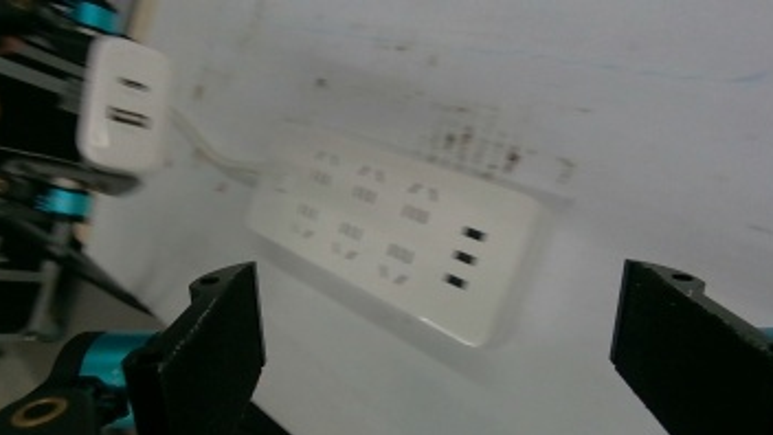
### Longest visible extent of the white UGREEN wall charger at pixel x=126, y=97, in inches? Just the number.
2.1

### Looking at the picture, what's the actual width of the power strip at pixel x=416, y=229, in inches? Just the number.
3.3

### Is it the white UGREEN wall charger at pixel x=126, y=97 or the power strip at pixel x=416, y=229 that's closer to the camera?
white UGREEN wall charger

